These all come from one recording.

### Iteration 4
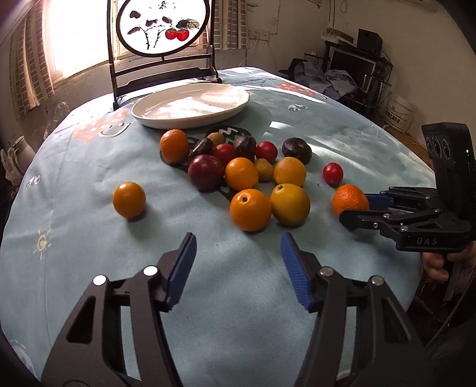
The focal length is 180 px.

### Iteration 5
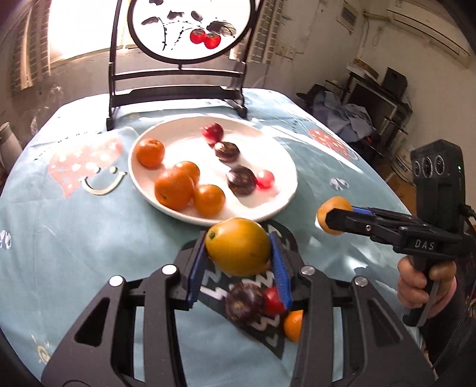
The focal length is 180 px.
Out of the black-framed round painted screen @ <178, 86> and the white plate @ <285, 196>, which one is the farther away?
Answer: black-framed round painted screen
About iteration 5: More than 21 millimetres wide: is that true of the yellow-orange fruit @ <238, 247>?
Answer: yep
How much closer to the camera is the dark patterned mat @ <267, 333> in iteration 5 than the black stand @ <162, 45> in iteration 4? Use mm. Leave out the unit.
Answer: 272
